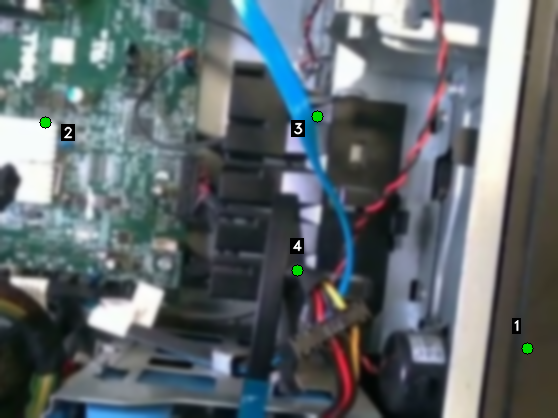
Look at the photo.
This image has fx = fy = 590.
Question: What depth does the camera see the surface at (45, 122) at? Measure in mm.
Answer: 312 millimeters

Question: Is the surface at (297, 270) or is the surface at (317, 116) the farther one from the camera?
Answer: the surface at (317, 116)

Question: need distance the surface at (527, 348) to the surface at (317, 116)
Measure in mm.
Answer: 121 millimeters

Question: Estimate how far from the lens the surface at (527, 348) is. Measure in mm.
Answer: 174 millimeters

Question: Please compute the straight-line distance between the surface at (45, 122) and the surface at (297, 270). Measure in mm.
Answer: 204 millimeters

